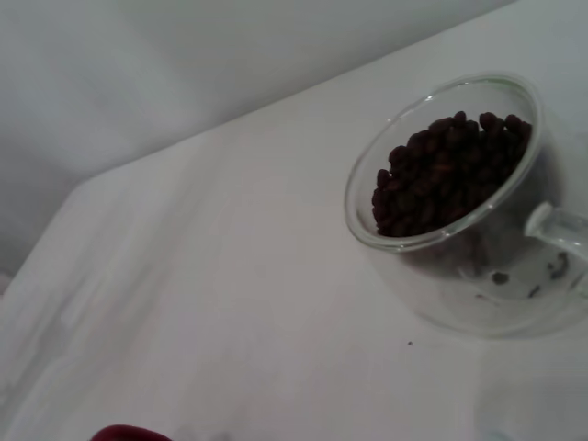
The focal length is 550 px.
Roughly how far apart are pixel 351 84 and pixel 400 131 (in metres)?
0.247

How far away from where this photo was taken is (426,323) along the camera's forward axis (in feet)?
0.937

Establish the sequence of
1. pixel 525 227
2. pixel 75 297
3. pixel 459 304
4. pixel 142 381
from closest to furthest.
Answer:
pixel 525 227 < pixel 459 304 < pixel 142 381 < pixel 75 297

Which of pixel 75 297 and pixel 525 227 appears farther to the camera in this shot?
pixel 75 297

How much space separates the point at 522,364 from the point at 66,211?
2.569 feet

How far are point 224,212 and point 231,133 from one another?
0.451 ft

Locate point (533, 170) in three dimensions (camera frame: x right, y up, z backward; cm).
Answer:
(8.6, 1.9, -20.6)

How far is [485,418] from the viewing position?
9.32 inches

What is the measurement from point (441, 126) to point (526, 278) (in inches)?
2.99

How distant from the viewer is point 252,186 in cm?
50.7

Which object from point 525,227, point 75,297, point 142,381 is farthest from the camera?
point 75,297

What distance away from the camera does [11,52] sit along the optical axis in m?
0.663

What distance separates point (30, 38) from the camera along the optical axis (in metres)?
0.633

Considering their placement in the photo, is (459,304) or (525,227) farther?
(459,304)

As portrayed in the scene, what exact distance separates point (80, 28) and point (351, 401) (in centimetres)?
50.2

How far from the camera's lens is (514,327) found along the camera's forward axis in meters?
0.252

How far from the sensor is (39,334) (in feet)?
2.104

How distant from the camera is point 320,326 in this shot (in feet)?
1.108

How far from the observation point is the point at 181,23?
547 millimetres

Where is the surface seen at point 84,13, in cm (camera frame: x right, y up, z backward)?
(-22.1, 21.4, -57.7)

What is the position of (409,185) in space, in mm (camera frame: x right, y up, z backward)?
(49, 16, -249)

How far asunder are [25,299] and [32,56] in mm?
316

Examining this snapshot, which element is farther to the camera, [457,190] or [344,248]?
[344,248]
